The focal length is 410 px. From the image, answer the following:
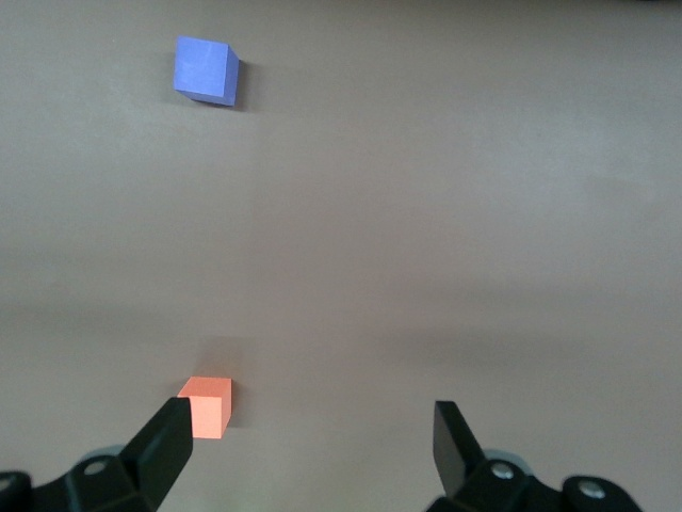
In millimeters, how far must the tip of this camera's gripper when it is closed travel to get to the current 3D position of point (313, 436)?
533

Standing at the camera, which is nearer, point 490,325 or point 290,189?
point 290,189

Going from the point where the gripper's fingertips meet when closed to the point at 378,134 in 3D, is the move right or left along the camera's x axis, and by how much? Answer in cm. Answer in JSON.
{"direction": "right", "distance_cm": 5.9}

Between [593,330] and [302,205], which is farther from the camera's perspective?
[593,330]

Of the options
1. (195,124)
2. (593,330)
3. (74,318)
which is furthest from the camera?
(593,330)

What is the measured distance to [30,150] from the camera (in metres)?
0.549

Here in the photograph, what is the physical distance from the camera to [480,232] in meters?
0.600

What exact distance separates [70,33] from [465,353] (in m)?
0.700

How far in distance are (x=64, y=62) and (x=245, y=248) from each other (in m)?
0.333

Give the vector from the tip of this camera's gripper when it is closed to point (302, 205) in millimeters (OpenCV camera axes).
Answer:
(-48, -133, 417)

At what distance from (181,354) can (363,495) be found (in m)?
0.372

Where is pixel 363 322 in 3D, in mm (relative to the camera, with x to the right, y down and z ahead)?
(30, 97, 616)

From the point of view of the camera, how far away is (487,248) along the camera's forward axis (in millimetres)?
604

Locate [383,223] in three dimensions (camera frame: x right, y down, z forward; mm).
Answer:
(56, -49, 591)

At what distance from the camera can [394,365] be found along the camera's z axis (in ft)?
2.070

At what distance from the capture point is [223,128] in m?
0.557

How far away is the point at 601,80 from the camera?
0.568 meters

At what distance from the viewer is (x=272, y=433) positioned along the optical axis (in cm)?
64.3

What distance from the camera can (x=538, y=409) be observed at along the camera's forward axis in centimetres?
65.6

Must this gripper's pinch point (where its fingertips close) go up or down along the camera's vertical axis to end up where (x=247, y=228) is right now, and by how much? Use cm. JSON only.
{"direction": "up", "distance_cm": 10.0}

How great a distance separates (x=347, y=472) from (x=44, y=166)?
634 mm

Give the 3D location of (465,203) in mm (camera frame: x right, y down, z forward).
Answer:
(174, -78, 591)

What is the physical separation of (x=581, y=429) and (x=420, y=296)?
35.8 centimetres

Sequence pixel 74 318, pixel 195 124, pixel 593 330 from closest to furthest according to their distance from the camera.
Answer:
pixel 195 124 < pixel 74 318 < pixel 593 330

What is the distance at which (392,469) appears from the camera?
0.664m

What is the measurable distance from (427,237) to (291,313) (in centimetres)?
22.8

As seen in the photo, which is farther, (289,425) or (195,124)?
(289,425)
